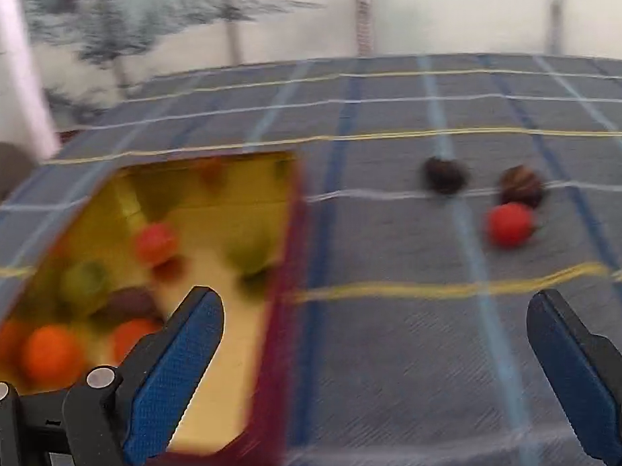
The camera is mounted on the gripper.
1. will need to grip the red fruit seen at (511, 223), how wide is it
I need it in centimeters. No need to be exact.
3 centimeters
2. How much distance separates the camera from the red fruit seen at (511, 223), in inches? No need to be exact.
11 inches
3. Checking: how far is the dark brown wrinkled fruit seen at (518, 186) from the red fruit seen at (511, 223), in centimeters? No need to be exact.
5 centimeters
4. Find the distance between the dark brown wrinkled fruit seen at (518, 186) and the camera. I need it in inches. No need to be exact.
12 inches
